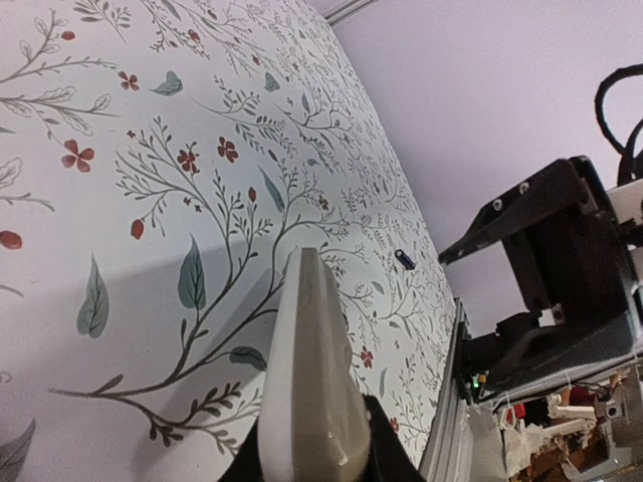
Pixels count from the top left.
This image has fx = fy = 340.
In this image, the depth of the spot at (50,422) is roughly 6.4 centimeters.
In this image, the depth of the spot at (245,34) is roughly 26.8 centimeters.
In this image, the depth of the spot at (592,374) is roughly 58.3 centimeters.
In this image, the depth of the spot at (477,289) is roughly 70.4 centimeters.
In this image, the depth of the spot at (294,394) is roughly 5.9 centimeters.
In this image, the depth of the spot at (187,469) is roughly 9.2 centimeters.
